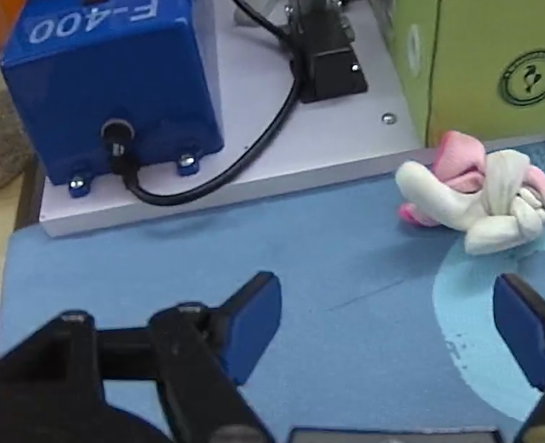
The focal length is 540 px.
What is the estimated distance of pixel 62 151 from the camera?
0.853ft

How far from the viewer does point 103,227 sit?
0.904 ft

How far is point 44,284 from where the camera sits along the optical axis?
0.856 ft

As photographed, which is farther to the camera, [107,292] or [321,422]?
[107,292]

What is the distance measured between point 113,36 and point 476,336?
0.204 m

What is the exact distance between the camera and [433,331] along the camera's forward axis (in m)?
0.222

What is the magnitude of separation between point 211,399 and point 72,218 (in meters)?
0.218

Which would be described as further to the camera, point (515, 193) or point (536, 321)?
point (515, 193)

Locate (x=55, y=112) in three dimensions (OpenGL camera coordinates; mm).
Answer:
(-108, 48, -242)

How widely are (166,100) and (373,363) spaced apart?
0.151 metres

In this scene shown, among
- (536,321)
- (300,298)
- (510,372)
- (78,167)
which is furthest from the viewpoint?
(78,167)

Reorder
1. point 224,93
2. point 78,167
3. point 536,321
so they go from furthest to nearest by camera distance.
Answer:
point 224,93, point 78,167, point 536,321

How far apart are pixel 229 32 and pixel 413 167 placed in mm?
186

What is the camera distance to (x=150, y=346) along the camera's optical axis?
0.097m

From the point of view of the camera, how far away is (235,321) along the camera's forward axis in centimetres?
11.1

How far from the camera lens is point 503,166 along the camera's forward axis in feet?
0.724

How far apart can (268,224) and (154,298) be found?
0.220 ft

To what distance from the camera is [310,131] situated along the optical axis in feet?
0.917

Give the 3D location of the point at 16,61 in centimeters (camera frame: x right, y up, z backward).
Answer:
(-12.1, 6.7, -21.8)

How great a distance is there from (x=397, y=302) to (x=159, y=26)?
0.524 ft

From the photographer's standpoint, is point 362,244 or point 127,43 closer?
point 127,43

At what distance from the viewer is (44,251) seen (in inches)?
10.73

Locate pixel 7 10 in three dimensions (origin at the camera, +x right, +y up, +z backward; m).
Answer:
(-0.161, 0.113, -0.268)
